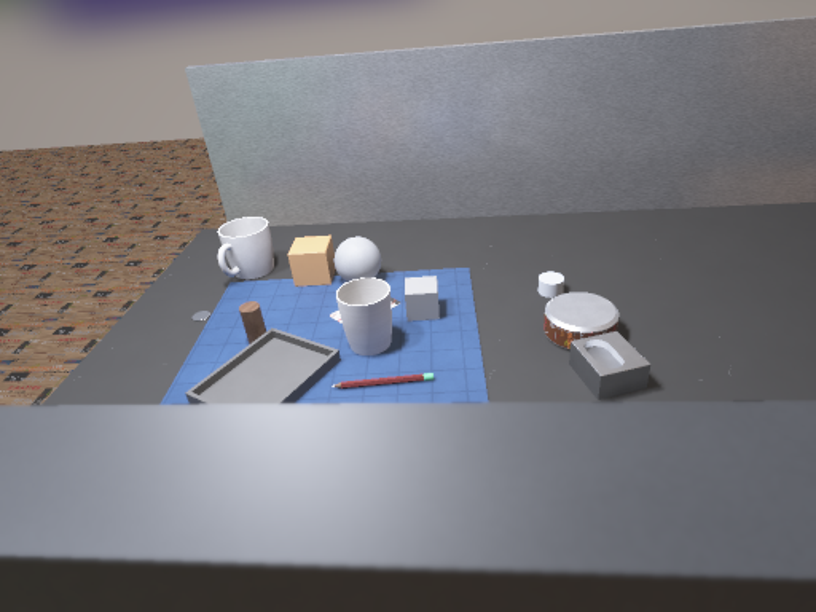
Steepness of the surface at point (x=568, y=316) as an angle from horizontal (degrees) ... 2
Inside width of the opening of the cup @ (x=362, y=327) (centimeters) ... 6.1
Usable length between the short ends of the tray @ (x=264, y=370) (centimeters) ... 13.0
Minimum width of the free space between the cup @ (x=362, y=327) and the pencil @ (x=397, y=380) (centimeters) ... 5.0
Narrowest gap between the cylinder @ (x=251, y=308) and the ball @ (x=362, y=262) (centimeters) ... 13.8
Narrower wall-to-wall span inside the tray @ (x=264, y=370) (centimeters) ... 10.0
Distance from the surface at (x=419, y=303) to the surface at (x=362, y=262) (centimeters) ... 11.9
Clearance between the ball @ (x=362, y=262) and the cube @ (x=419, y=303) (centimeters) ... 6.8
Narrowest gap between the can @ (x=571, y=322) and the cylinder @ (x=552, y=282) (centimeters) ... 4.2
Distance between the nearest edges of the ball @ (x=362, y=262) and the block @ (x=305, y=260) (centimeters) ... 0.9
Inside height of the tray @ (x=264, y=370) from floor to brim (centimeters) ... 1.1
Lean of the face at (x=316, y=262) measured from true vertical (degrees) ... 0
